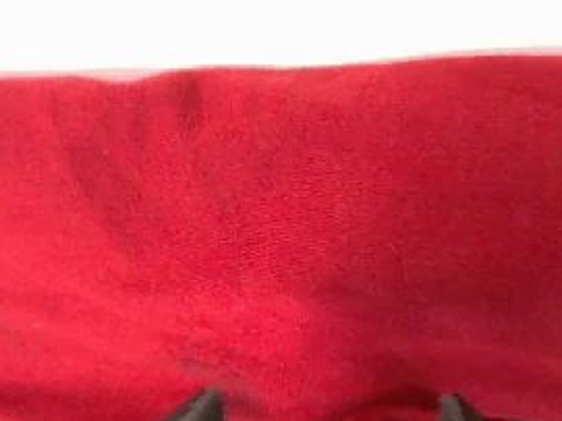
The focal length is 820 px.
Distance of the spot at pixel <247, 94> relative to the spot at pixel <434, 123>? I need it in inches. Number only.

1.5

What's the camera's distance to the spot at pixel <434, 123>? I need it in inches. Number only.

5.8

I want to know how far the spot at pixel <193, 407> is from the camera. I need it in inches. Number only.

5.4

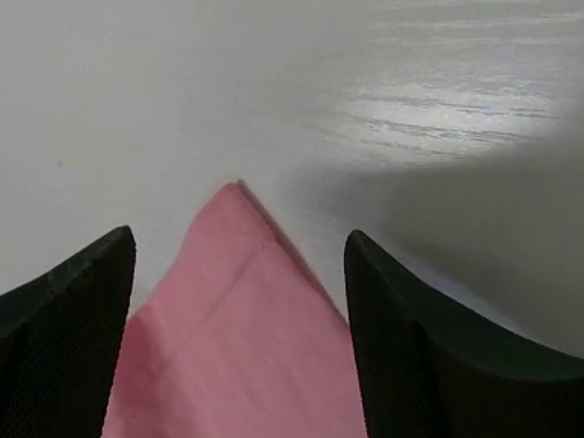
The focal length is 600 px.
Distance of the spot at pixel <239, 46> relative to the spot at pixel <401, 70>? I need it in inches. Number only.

2.2

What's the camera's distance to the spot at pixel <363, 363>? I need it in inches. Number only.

4.9

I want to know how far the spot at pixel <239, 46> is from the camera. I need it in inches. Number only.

6.8

